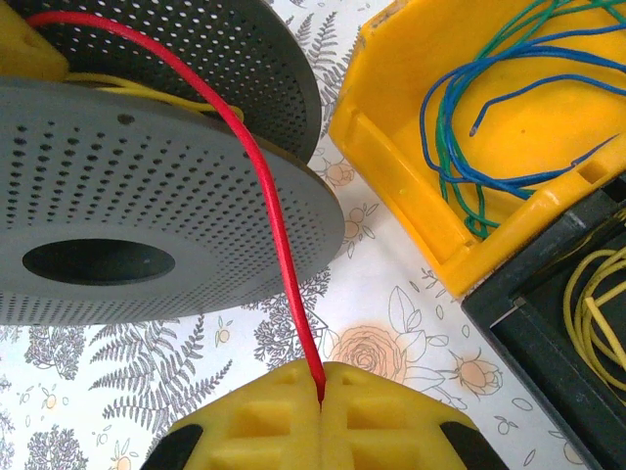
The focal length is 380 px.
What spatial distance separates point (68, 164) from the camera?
9.2cm

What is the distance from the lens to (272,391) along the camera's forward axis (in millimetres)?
75

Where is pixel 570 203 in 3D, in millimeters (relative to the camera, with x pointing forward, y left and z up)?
(125, -85, 10)

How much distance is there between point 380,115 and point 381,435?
0.190 meters

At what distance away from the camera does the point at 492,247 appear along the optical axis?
0.490 ft

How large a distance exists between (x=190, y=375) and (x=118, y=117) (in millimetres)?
195

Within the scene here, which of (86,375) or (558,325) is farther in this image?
(86,375)

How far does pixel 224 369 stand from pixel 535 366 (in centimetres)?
16.7

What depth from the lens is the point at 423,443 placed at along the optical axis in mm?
59

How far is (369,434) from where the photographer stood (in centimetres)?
6.1

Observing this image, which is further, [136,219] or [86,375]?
[86,375]

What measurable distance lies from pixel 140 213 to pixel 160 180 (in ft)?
0.060

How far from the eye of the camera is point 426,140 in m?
0.229

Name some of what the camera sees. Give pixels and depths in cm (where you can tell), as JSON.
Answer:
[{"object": "black bin", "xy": [548, 294], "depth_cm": 18.2}, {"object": "red cable", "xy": [279, 235]}]

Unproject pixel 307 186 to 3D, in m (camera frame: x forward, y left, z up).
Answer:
(0.130, 0.003, 0.016)

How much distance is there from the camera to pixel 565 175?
0.422 feet

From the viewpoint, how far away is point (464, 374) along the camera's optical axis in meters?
0.188

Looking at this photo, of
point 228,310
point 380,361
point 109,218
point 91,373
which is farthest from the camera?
point 91,373
